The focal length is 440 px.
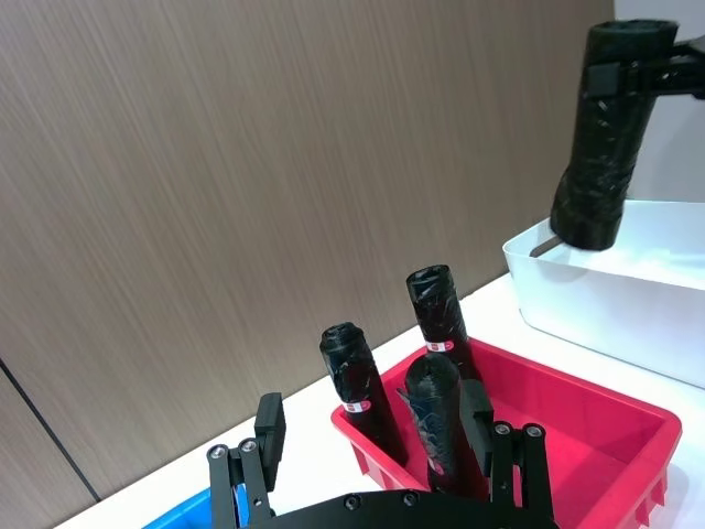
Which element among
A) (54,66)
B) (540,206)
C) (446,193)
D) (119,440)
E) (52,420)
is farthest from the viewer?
(540,206)

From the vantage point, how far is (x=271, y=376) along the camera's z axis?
1.923 ft

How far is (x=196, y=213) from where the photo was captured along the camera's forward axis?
1.663 feet

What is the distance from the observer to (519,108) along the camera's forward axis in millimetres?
692

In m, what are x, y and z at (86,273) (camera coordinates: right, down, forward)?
(-0.290, 0.017, 0.466)

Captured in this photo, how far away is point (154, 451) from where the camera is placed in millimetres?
531

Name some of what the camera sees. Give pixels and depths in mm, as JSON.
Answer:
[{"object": "white box", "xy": [594, 297], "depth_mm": 463}]

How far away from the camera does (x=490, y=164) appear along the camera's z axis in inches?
27.09

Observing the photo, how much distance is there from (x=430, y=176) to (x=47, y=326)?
514 millimetres

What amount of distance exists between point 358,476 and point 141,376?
0.278 m

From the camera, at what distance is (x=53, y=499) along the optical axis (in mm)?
487

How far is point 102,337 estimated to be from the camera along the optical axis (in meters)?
0.484

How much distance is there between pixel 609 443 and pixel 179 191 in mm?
496

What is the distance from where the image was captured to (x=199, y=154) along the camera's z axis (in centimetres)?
49.7

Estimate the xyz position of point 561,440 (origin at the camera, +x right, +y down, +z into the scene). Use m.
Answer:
(0.193, 0.170, 0.401)

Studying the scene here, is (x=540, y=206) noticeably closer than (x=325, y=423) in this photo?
No

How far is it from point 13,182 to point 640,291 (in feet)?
2.036

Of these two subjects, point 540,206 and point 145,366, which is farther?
point 540,206
